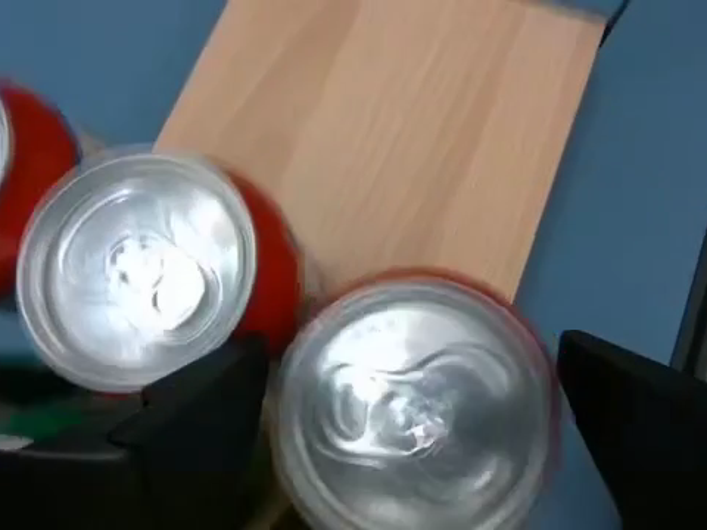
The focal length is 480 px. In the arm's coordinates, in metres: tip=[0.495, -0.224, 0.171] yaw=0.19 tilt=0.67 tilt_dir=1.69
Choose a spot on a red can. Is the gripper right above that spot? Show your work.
Red can: at (411, 405)
Going straight down, the gripper lands at: (412, 353)
Offset right in the image ~ -0.001 m
Offset up in the image ~ -0.013 m
Image right, in the arm's axes = (cos(yaw), sin(yaw)) = (cos(0.19), sin(0.19)) = (0.982, 0.189)
Image up, in the arm's axes = (-sin(yaw), cos(yaw)) = (-0.189, 0.982)
Move = offset right * image right + offset up * image up = -0.001 * (0.982, 0.189) + (-0.013) * (-0.189, 0.982) = (0.001, -0.013) m
Goal = tip + move = (0.495, -0.224) + (0.001, -0.013) = (0.496, -0.237) m
Length of the move = sqrt(0.001**2 + (-0.013)**2) = 0.013 m
Lined up (within 0.02 m)? 0.013 < 0.02, so yes
